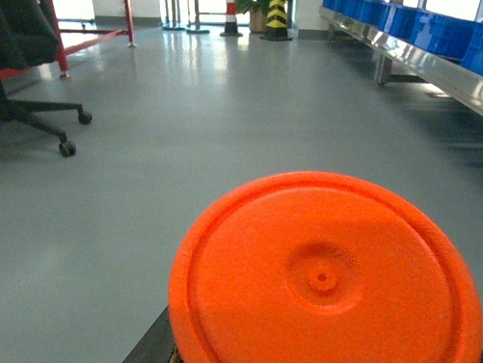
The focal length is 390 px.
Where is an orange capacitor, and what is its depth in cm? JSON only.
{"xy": [324, 304], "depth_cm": 6.4}
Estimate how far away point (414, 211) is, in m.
0.070
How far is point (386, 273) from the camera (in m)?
0.065
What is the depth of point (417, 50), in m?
1.690
